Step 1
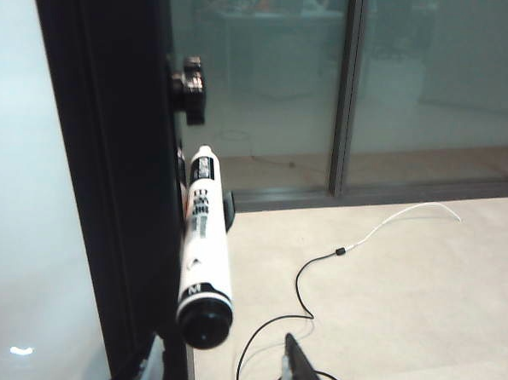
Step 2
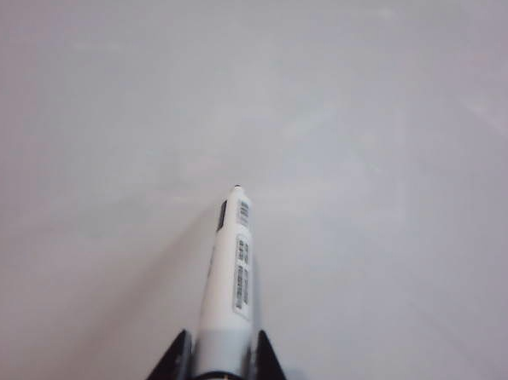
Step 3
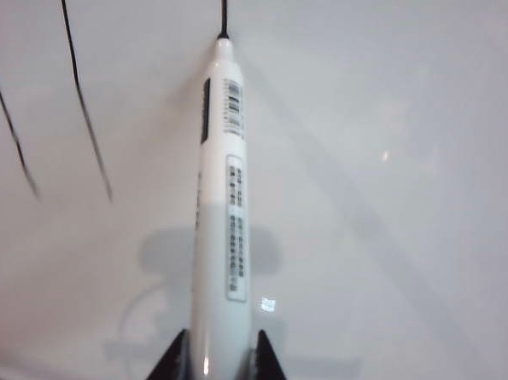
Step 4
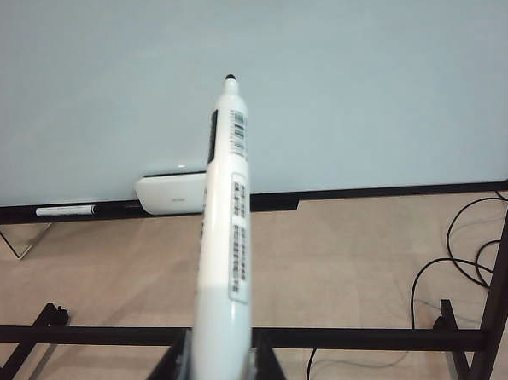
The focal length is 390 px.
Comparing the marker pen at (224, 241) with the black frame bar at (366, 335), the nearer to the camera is the marker pen.
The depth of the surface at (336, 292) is 1.27 metres.
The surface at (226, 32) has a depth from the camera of 0.45 metres.
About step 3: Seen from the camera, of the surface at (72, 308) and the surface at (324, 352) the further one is the surface at (72, 308).
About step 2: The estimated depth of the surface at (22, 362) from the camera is 0.38 metres.
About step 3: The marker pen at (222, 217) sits 0.11 metres from the camera.
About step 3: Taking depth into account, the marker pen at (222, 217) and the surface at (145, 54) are 0.10 metres apart.
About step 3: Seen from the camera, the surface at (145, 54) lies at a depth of 0.17 metres.
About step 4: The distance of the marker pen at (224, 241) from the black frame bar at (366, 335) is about 0.73 metres.
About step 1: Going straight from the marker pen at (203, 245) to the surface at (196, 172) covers 0.06 metres.
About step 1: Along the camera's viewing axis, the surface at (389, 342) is 1.23 metres out.
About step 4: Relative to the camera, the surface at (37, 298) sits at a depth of 1.54 metres.
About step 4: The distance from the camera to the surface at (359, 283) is 1.28 metres.
